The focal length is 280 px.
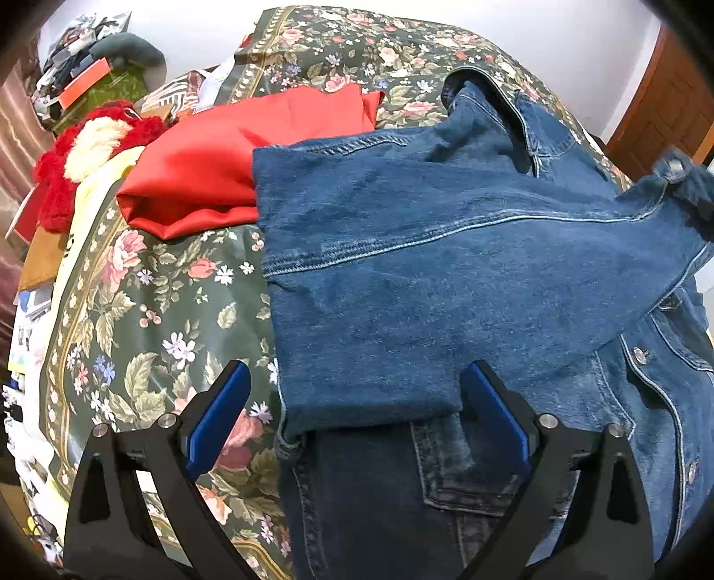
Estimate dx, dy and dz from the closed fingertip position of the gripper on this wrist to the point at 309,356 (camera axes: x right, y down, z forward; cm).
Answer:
(-2.3, -0.1, 0.1)

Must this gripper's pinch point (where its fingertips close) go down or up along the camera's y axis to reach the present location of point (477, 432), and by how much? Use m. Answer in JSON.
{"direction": "down", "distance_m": 0.027}

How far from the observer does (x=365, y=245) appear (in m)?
0.159

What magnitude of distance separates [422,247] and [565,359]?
0.102m

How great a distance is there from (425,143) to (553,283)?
0.465 feet

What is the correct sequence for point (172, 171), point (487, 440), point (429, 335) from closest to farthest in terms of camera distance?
point (487, 440), point (429, 335), point (172, 171)

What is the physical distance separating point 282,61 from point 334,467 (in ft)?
1.752

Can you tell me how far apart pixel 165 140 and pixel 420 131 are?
215 millimetres

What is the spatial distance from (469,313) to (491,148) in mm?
164

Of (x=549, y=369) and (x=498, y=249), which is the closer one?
(x=549, y=369)

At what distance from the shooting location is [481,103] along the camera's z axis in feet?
0.585

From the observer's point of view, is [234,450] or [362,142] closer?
[234,450]

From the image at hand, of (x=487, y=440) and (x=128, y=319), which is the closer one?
(x=487, y=440)

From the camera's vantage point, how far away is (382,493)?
0.091m

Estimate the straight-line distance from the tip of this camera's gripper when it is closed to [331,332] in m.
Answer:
0.019

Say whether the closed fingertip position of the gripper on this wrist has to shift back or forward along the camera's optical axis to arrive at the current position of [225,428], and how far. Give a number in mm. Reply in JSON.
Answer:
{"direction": "back", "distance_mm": 51}

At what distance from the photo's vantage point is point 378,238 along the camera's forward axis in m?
0.161

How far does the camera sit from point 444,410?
0.358ft

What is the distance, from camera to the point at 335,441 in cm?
11.5

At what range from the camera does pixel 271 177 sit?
0.170 meters

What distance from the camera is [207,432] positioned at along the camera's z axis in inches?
2.64

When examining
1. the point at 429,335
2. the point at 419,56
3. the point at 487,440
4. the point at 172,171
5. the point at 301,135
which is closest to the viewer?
the point at 487,440

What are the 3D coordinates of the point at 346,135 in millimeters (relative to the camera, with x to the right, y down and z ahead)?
(-9, -124, 199)

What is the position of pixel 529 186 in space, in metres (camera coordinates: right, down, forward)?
(0.143, -0.085, 0.184)

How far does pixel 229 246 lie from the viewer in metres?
0.190

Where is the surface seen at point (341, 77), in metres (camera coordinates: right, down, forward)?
(-0.028, -0.372, 0.379)

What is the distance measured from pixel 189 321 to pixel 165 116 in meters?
0.624
